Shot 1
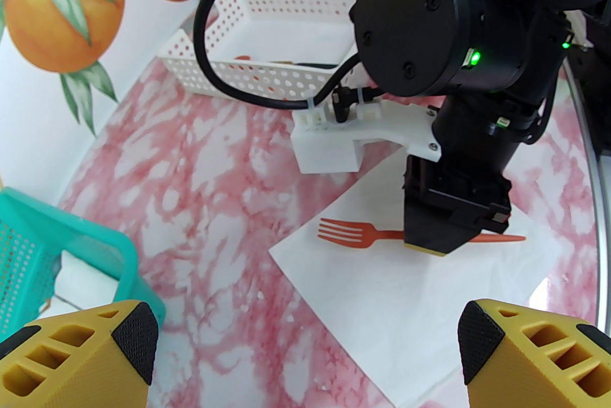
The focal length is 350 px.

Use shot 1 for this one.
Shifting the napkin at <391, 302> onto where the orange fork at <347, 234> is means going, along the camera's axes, 3.3 centimeters left, 5.0 centimeters up and 4.7 centimeters forward.
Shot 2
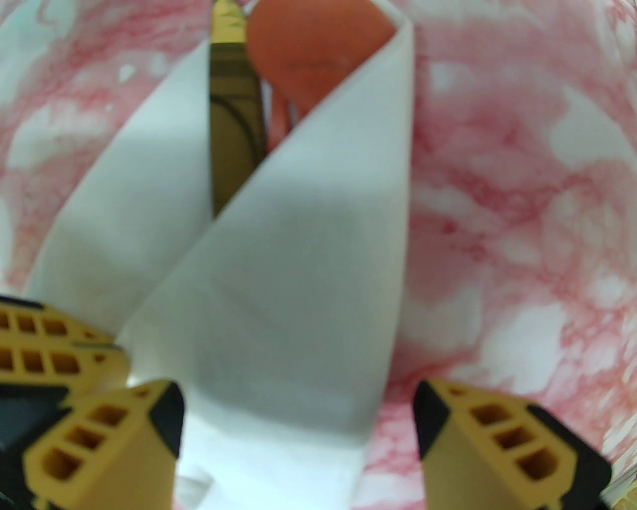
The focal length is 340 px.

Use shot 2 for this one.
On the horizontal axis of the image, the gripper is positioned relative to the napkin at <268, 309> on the right.
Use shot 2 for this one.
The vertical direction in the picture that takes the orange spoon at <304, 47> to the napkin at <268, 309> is down.
